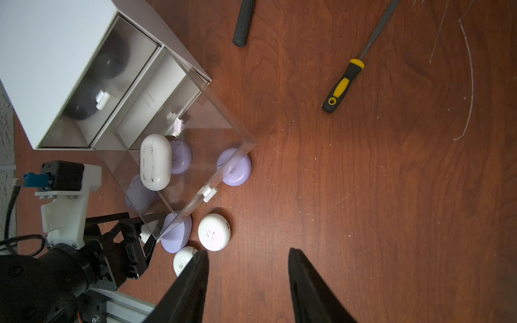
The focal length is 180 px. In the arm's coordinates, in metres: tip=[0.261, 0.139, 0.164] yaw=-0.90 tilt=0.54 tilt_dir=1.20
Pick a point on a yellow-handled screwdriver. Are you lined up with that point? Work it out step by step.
Yellow-handled screwdriver: at (356, 65)
Spot straight below the gripper: (285, 199)
Gap right in the image ≈ 0.080 m
Gap up in the image ≈ 0.149 m
Image right, in the arm's axes = (cos(yaw), sin(yaw)) = (cos(-0.90), sin(-0.90)) = (0.622, -0.783)
Image up, in the arm's axes = (-sin(yaw), cos(yaw)) = (0.783, 0.622)
Move = gap right × image right + gap up × image up = 0.080 × (0.622, -0.783) + 0.149 × (0.783, 0.622) = (0.166, 0.030) m
Goal = tip + move = (0.261, 0.139) + (0.166, 0.030) = (0.427, 0.169) m
Distance to move = √(0.166² + 0.030²) = 0.169 m
Lined up (within 0.02 m)? 0.169 ≥ 0.02, so no
